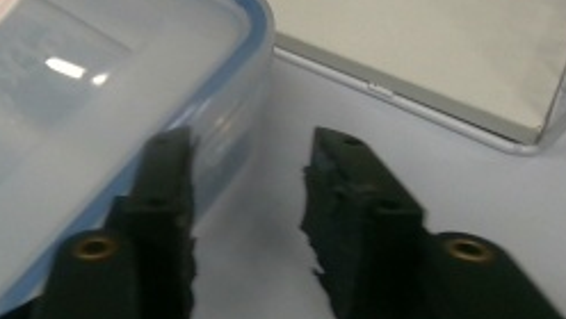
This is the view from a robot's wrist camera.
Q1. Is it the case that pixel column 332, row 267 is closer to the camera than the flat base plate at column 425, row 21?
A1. yes

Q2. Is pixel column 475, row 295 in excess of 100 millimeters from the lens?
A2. no

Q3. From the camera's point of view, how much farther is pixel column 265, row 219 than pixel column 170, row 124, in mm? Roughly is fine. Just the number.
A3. 63

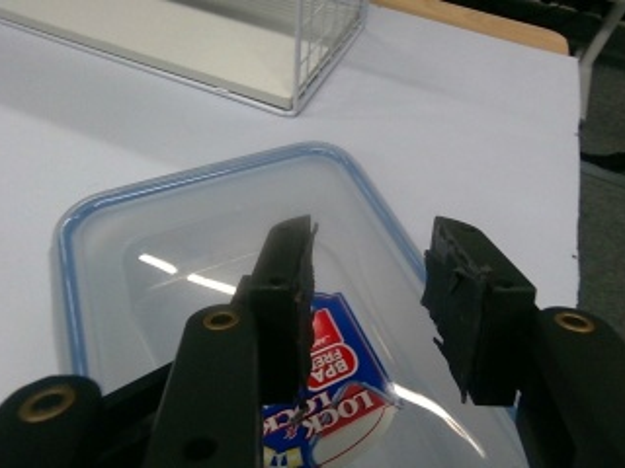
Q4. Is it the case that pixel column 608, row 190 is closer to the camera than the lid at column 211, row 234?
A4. no

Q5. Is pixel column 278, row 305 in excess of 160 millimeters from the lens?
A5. no

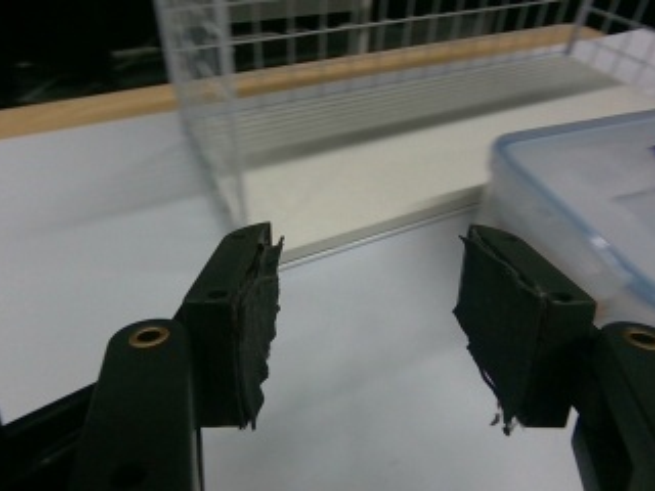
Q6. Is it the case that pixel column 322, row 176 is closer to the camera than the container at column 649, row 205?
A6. no

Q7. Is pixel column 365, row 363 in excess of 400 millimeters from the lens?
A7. no

